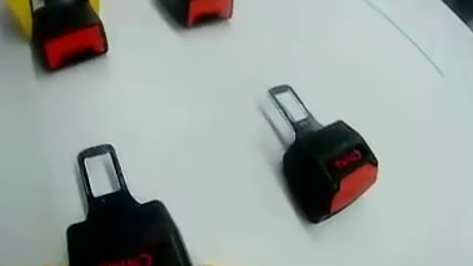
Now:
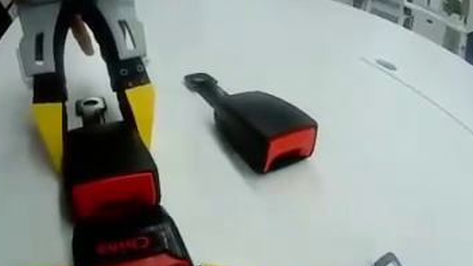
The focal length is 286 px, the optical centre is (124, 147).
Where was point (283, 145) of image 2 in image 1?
[203, 5]
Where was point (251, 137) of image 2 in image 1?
[178, 0]
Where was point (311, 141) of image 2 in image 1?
[229, 5]
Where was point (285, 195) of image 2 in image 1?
[206, 44]
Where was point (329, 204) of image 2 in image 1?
[245, 53]
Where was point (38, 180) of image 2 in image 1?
[13, 49]
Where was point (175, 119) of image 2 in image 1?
out of view
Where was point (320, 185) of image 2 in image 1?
[239, 40]
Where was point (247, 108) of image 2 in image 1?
out of view
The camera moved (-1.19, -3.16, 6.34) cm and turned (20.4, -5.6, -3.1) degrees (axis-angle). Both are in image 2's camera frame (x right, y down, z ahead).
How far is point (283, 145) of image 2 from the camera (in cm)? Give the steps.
Same point in image 1: (203, 5)
Lens distortion: too large to triangulate
Depth by eye ≈ 16.1 cm
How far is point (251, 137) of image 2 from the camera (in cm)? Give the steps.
Same point in image 1: (178, 0)
Lens distortion: too large to triangulate
Depth by eye ≈ 17.4 cm
